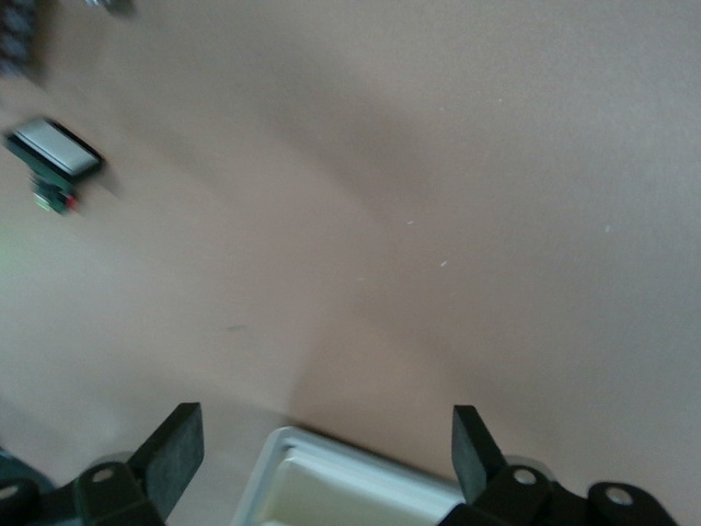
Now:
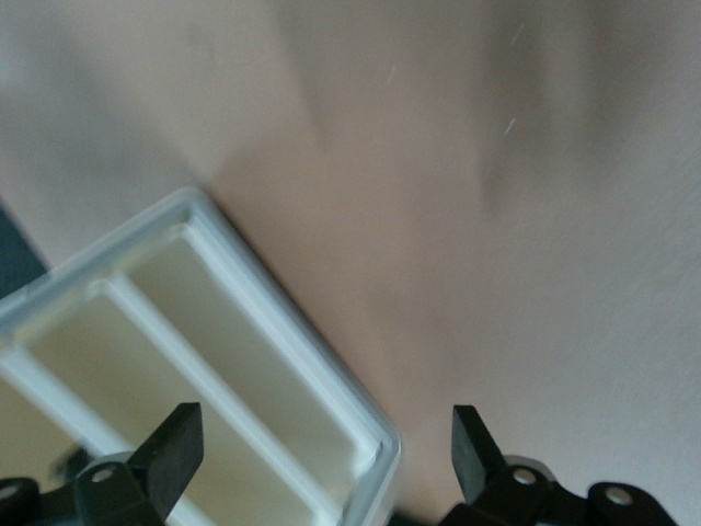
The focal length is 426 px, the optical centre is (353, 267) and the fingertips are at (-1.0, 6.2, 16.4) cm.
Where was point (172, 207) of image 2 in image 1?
[272, 452]
